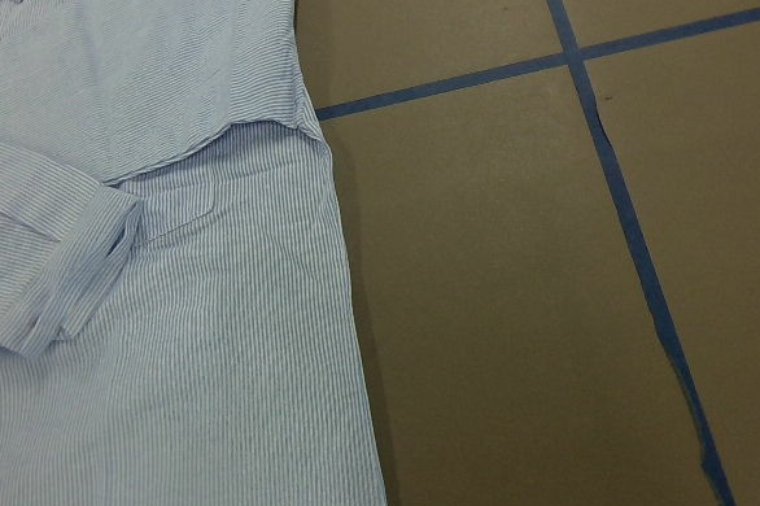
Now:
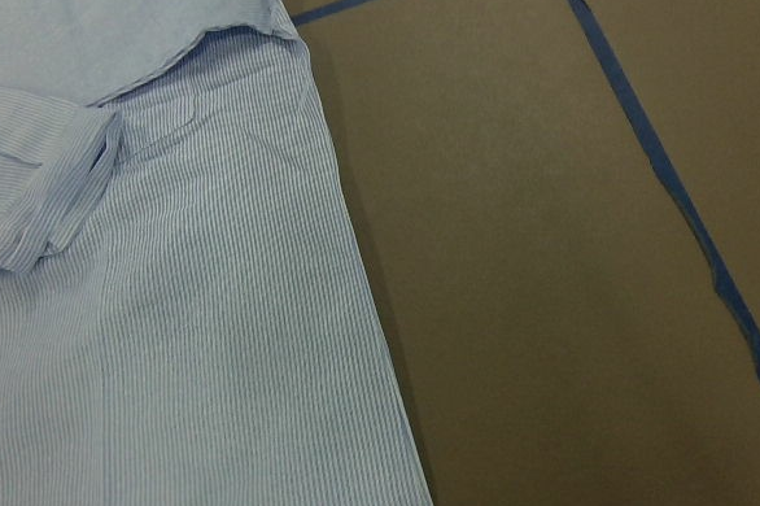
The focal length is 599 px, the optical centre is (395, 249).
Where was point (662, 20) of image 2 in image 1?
[681, 169]
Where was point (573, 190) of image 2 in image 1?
[578, 340]
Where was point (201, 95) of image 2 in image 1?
[222, 184]
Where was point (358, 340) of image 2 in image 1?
[356, 473]
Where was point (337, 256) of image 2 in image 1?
[343, 379]
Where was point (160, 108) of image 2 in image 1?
[179, 192]
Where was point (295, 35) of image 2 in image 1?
[319, 135]
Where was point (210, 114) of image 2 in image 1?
[229, 207]
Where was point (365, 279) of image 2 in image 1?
[367, 409]
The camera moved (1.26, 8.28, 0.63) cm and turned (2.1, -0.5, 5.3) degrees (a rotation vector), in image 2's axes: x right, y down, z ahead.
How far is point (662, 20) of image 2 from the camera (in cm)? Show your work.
In image 1: (681, 169)
Lens distortion: small
With the camera's turn undone = (681, 169) rotated by (-2.1, 0.5, -5.3) degrees = (678, 165)
Parallax in y = 165 − 20 = 145 px
Pixels from centre = 165 − 249 = -84 px
Depth = (focal length × move down − pixels from centre × move ahead) ÷ parallax = (599 × 8.28 − (-84) × 0.63) ÷ 145 = (4959.72 − (-52.92)) ÷ 145 = 5012.64 ÷ 145 = 34.6 cm
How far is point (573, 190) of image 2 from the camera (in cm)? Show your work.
In image 1: (578, 340)
Lens distortion: small
With the camera's turn undone = (578, 340) rotated by (-2.1, 0.5, -5.3) degrees = (594, 345)
Parallax in y = 345 − 190 = 155 px
Pixels from centre = 345 − 249 = 96 px
Depth = (focal length × move down − pixels from centre × move ahead) ÷ parallax = (599 × 8.28 − 96 × 0.63) ÷ 155 = (4959.72 − 60.48) ÷ 155 = 4899.24 ÷ 155 = 31.6 cm
